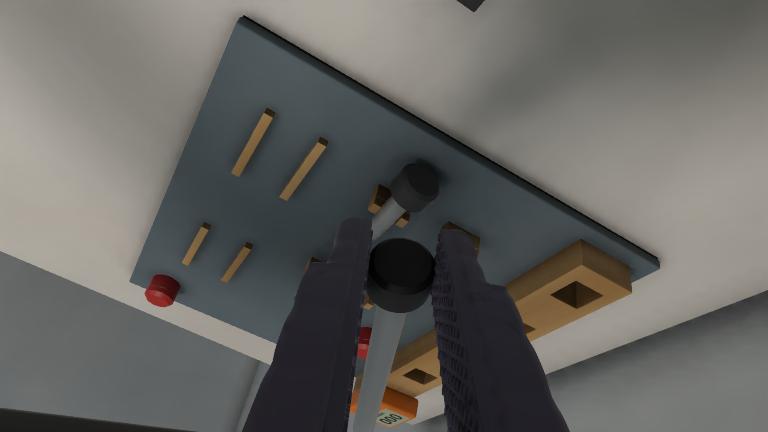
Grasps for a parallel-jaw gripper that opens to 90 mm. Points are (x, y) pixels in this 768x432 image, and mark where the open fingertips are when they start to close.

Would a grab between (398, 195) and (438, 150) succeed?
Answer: Yes

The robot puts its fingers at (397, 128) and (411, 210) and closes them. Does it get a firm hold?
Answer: No

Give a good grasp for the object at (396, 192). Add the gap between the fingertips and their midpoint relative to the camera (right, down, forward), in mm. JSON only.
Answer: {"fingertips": [[376, 148], [452, 199]], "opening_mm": 54, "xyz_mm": [17, -23, 319]}

